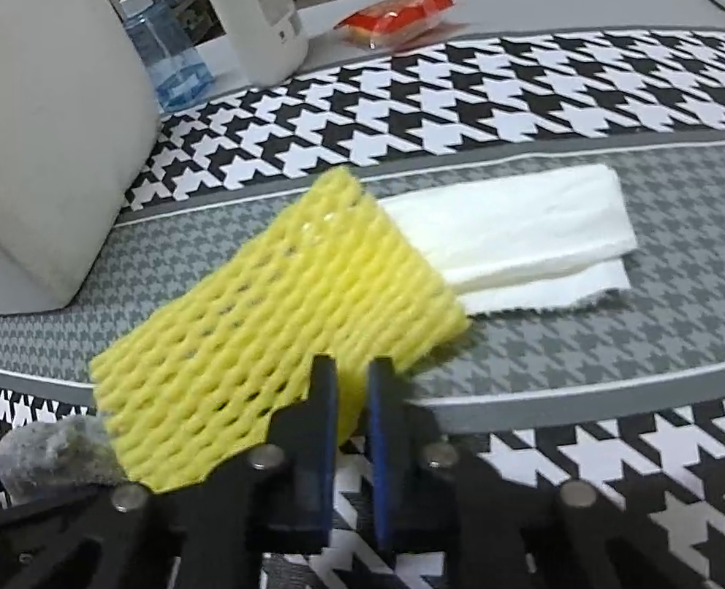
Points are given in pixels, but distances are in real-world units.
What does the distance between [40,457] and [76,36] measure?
0.23 metres

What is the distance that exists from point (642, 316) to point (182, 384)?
141 mm

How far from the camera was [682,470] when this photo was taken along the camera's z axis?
0.304 feet

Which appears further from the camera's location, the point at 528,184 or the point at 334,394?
the point at 528,184

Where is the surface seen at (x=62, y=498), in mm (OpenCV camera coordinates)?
(-86, 62, 100)

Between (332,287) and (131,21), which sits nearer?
(332,287)

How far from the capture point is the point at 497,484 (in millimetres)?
74

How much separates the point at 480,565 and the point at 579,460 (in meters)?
0.07

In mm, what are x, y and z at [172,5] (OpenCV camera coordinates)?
(-1242, -1856, 2278)

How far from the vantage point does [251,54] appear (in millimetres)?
261

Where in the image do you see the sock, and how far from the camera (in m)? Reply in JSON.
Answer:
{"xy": [55, 453], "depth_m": 0.102}

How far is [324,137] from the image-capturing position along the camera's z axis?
225mm

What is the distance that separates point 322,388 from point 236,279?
4.8cm

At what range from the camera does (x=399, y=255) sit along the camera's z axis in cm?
13.6

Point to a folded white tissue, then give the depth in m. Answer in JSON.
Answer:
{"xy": [525, 237], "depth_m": 0.131}

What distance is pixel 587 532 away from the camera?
0.06 m

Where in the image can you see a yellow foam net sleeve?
(270, 332)

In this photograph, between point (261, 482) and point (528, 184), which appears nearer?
point (261, 482)

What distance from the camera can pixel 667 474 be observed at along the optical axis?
94 millimetres

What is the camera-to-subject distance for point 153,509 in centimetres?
6.5
